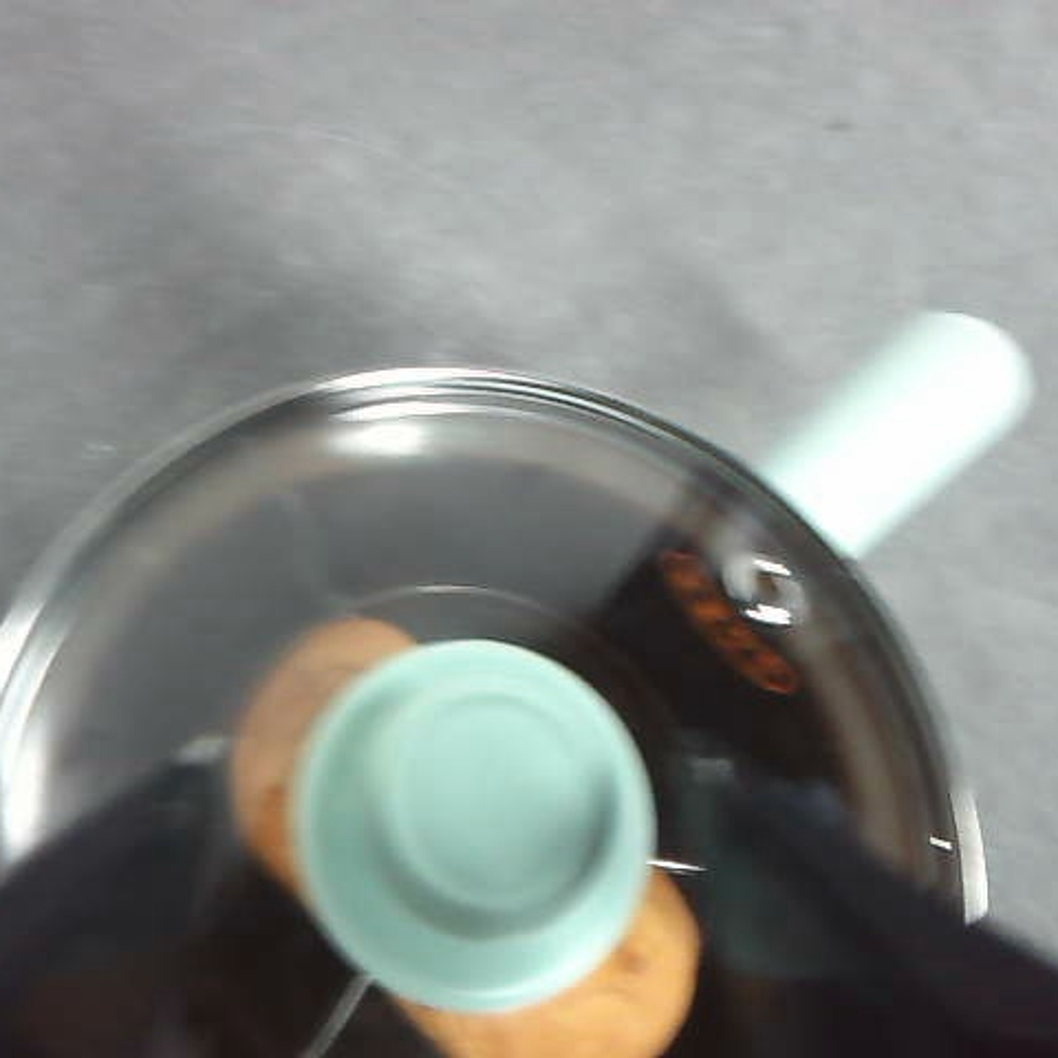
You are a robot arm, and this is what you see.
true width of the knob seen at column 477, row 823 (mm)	48
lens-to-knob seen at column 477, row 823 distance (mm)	118
